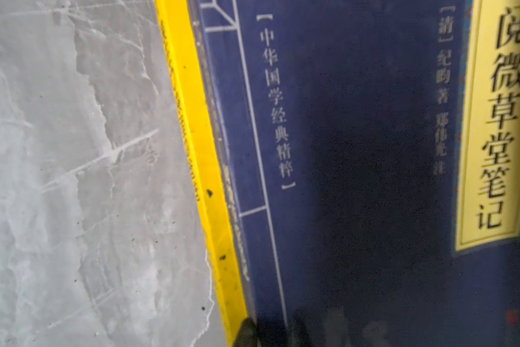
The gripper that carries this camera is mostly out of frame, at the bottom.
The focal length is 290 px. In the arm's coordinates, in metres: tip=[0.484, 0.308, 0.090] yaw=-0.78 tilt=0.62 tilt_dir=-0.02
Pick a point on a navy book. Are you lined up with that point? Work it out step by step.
Navy book: pixel (374, 140)
Where the gripper would land if it went straight down: (265, 332)
Gap right in the image ≈ 0.033 m
Gap up in the image ≈ 0.059 m
Image right, in the arm's axes = (cos(yaw), sin(yaw)) = (cos(-0.78), sin(-0.78)) = (0.711, -0.703)
Image up, in the arm's axes = (-sin(yaw), cos(yaw)) = (0.703, 0.711)
Move = gap right * image right + gap up * image up = 0.033 * (0.711, -0.703) + 0.059 * (0.703, 0.711) = (0.065, 0.019) m
New position = tip + move = (0.484, 0.308) + (0.065, 0.019) = (0.549, 0.327) m
Distance to move = sqrt(0.065^2 + 0.019^2) = 0.068 m
Lined up (within 0.02 m)? 0.068 >= 0.02, so no
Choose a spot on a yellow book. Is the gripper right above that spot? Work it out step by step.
Yellow book: pixel (187, 96)
Where the gripper would land if it went straight down: (265, 332)
Gap right in the image ≈ -0.022 m
Gap up in the image ≈ 0.072 m
Image right, in the arm's axes = (cos(yaw), sin(yaw)) = (cos(-0.78), sin(-0.78)) = (0.711, -0.703)
Image up, in the arm's axes = (-sin(yaw), cos(yaw)) = (0.703, 0.711)
Move = gap right * image right + gap up * image up = -0.022 * (0.711, -0.703) + 0.072 * (0.703, 0.711) = (0.035, 0.067) m
New position = tip + move = (0.484, 0.308) + (0.035, 0.067) = (0.519, 0.375) m
Distance to move = sqrt(0.035^2 + 0.067^2) = 0.076 m
Lined up (within 0.02 m)? 0.076 >= 0.02, so no
